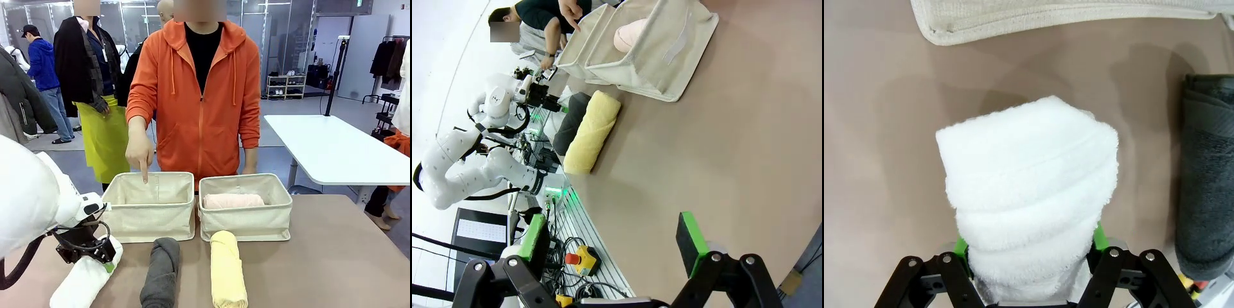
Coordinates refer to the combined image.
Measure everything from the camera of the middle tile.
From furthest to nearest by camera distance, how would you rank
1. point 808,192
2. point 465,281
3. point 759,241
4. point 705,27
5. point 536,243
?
point 705,27, point 759,241, point 808,192, point 536,243, point 465,281

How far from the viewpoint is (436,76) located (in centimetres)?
332.6

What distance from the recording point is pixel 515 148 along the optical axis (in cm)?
262.9

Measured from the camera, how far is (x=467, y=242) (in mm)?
1024

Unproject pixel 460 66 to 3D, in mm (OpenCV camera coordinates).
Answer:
(-3056, -1779, 3529)

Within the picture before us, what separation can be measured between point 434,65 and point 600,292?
16.150 feet

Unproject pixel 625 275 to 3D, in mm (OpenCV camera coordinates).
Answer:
(15, 212, 385)

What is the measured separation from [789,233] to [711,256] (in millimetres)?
185

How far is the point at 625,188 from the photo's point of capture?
46.7cm

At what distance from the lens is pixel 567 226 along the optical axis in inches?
38.25

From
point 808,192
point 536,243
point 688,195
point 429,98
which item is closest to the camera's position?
point 536,243

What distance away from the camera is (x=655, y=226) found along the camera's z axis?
0.370 metres

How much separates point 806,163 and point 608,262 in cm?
61.0

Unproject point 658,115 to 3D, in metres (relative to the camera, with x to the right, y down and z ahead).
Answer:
(0.081, -0.086, 0.451)

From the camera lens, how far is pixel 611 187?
1.679 feet

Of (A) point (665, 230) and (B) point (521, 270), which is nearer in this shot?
(B) point (521, 270)

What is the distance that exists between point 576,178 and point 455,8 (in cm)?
497.2

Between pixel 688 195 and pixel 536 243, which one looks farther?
pixel 688 195

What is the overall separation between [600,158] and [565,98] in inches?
14.39

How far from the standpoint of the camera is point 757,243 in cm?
22.5

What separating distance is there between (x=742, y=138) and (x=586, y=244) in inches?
26.84

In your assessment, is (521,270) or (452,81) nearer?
(521,270)

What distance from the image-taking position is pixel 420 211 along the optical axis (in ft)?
10.014
